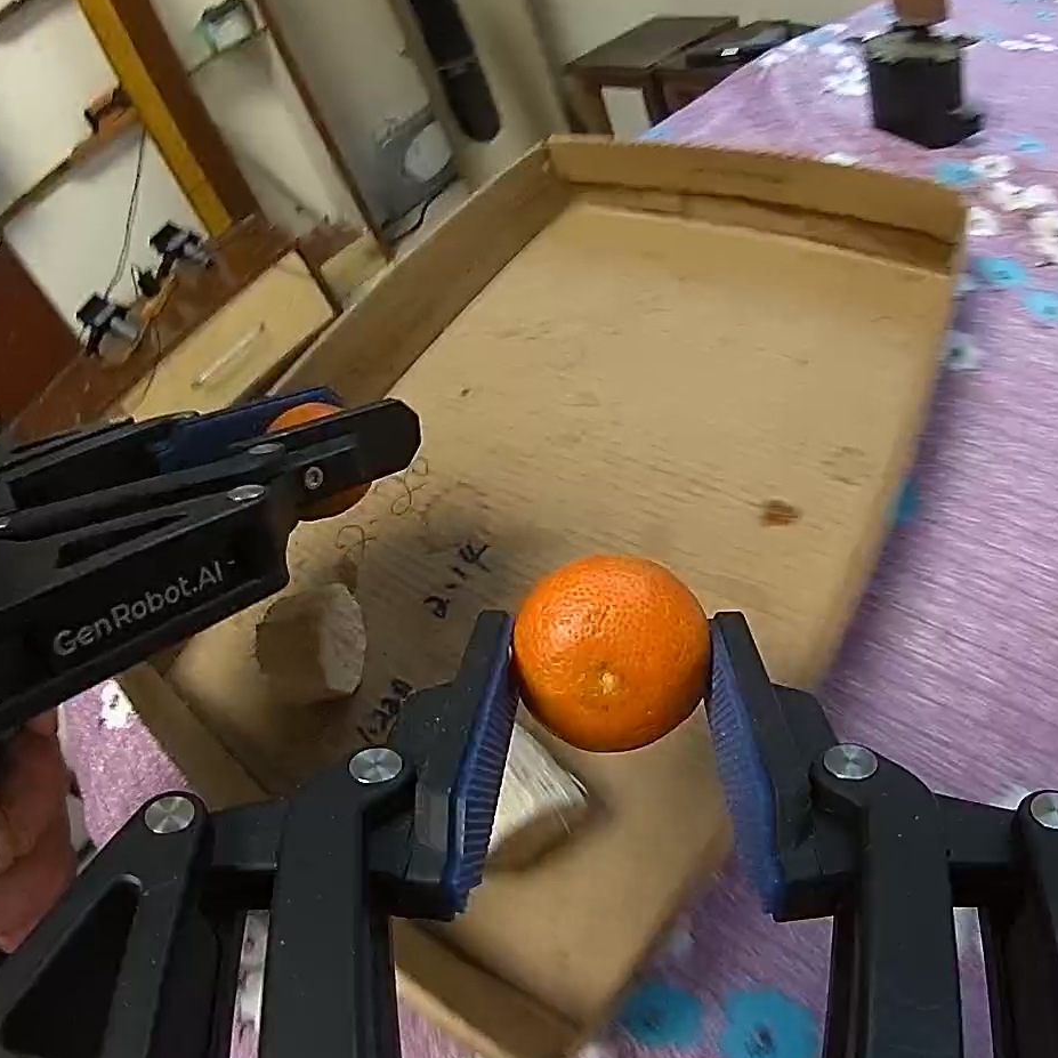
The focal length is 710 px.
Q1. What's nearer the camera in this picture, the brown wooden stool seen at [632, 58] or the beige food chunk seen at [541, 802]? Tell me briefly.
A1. The beige food chunk is nearer the lens.

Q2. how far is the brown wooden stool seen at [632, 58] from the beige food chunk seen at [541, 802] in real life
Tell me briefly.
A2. Around 1526 millimeters, point to point.

